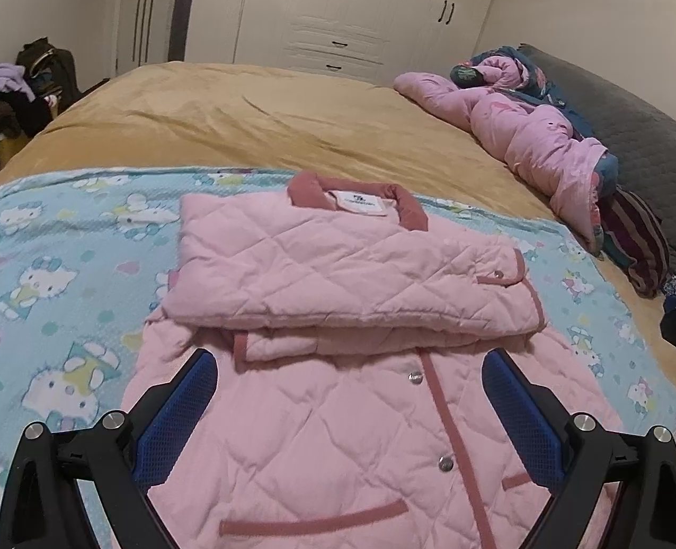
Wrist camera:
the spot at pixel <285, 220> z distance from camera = 36.9 cm
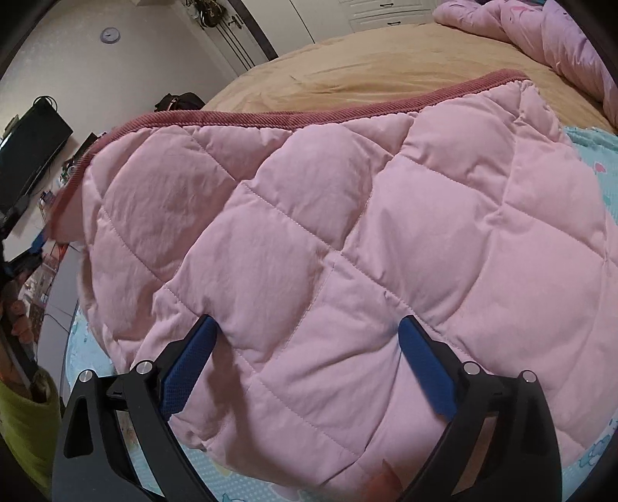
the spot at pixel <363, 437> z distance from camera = 8.0 cm
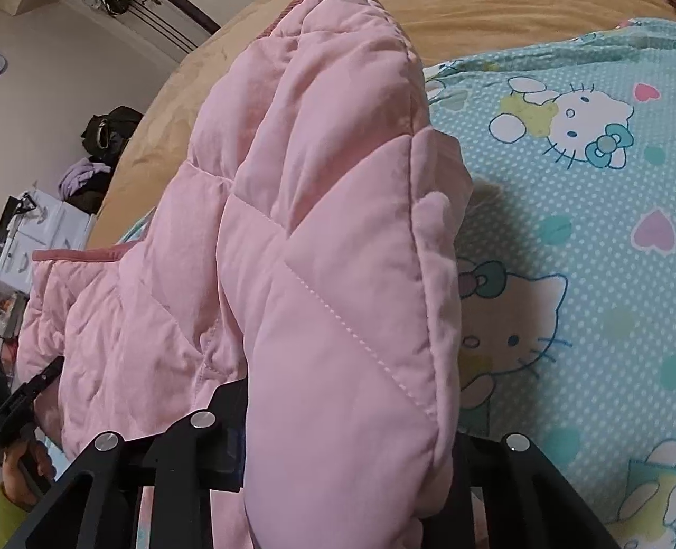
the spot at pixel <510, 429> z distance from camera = 9.7 cm
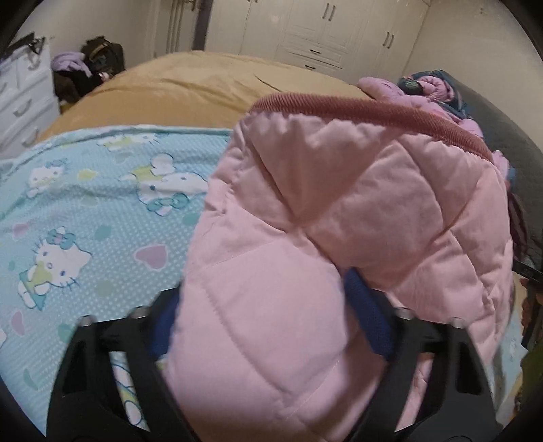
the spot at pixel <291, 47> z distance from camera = 167.0 cm
